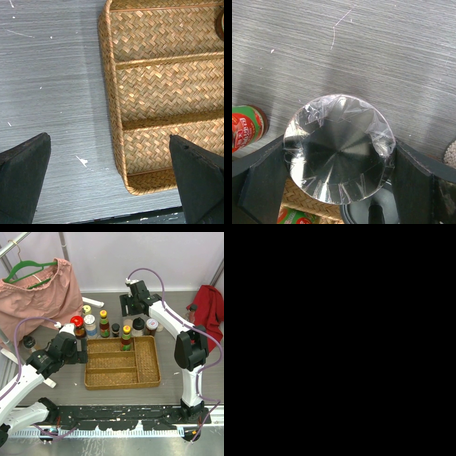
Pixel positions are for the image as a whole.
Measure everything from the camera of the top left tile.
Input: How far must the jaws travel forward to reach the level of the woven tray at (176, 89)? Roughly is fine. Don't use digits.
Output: one hundred fifty millimetres
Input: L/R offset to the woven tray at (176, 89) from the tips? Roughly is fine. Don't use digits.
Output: right: one hundred three millimetres
